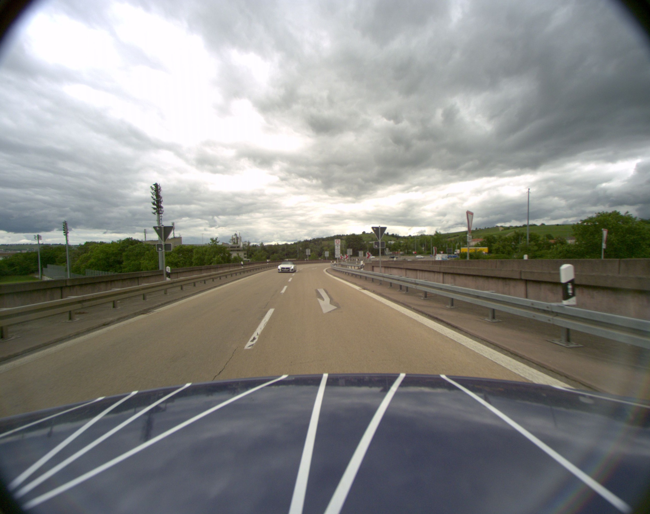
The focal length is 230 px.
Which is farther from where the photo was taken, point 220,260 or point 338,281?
point 220,260

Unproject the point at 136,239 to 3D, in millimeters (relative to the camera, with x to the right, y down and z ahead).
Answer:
(-56441, -6069, 67859)

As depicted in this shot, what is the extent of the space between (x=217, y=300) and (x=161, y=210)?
35.8 meters

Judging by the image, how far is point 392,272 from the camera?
41.2 ft

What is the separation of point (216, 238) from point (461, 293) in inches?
1849

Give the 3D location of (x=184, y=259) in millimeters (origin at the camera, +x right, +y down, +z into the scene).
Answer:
(-26833, 69, 43141)

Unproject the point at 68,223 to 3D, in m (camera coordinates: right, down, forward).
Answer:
(-86.00, -12.00, 76.06)

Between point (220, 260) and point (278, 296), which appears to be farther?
point (220, 260)

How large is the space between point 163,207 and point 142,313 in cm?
3593

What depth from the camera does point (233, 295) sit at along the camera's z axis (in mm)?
10667

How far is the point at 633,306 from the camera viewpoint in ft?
11.0

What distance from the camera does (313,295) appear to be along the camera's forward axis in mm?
10103

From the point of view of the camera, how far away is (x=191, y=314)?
7.26m

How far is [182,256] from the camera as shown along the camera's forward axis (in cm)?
4426

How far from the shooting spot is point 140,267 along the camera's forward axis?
2055 inches

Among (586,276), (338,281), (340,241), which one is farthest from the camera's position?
(340,241)

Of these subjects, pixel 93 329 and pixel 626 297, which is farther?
pixel 93 329

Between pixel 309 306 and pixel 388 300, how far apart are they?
284 cm

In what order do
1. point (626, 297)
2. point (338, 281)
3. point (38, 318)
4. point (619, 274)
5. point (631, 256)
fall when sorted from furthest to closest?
point (631, 256), point (338, 281), point (619, 274), point (38, 318), point (626, 297)

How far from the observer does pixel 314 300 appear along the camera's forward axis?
8.90 metres

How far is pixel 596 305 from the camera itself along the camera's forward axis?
380 cm

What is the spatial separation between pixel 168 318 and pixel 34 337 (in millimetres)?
2459

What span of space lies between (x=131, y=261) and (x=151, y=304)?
5852 cm
